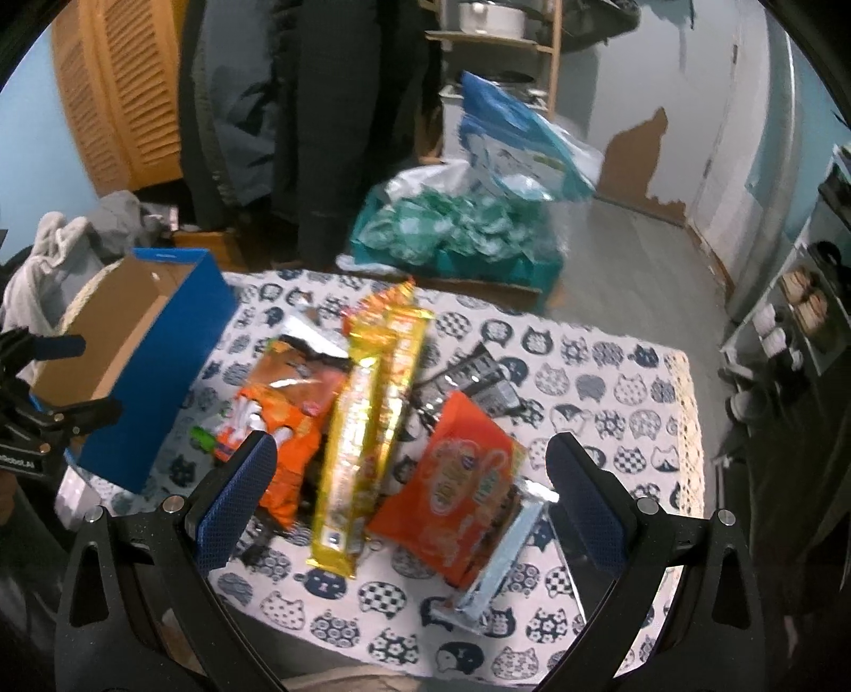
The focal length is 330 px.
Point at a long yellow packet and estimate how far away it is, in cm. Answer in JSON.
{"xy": [347, 498], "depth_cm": 23.6}
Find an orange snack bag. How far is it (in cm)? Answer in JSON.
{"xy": [441, 515], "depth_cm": 24.4}
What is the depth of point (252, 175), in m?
0.570
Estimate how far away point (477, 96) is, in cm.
32.6
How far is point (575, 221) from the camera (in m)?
0.369
